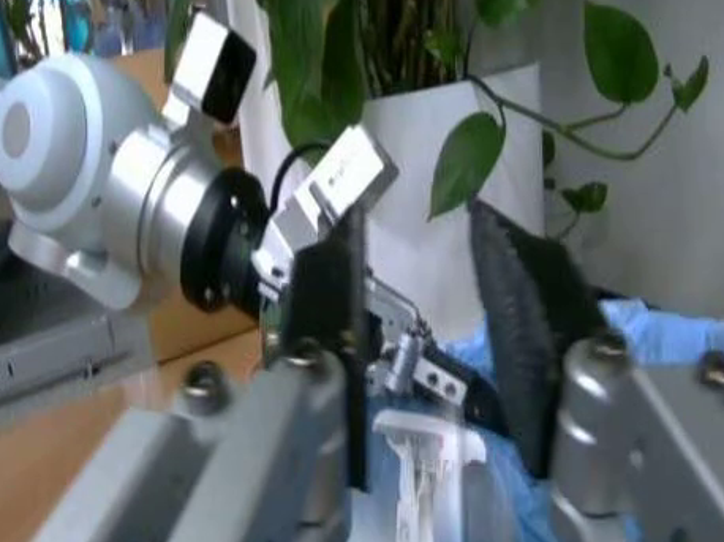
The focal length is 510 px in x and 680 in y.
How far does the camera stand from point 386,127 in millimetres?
618

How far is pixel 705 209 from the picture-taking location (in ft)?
2.681

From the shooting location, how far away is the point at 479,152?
0.502 metres

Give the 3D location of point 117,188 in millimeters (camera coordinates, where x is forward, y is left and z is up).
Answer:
(303, 146, 37)

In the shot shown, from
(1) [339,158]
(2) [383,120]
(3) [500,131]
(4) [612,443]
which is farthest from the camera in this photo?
(2) [383,120]

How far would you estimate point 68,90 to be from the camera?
30.1cm

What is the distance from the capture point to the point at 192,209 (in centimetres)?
29.5

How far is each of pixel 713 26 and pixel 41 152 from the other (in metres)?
0.877

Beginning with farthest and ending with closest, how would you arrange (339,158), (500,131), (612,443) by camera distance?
(500,131) > (339,158) > (612,443)

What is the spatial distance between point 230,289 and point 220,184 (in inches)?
1.86

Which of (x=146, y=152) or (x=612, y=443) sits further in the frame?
(x=146, y=152)

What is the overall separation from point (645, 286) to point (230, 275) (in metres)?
0.883

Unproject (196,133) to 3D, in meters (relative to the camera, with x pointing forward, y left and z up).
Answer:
(0.309, 0.101, 0.063)

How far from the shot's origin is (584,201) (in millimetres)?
852

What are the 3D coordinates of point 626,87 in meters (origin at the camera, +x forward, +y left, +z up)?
(0.481, -0.256, 0.133)

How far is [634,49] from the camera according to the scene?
1.539 ft

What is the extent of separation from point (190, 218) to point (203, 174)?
21mm

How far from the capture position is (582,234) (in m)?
1.042

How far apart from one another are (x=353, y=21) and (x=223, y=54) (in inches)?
9.34

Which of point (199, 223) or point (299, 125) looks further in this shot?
point (299, 125)

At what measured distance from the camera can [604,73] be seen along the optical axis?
0.472 m

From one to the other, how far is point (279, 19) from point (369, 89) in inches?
5.24

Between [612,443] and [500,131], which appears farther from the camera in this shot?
[500,131]
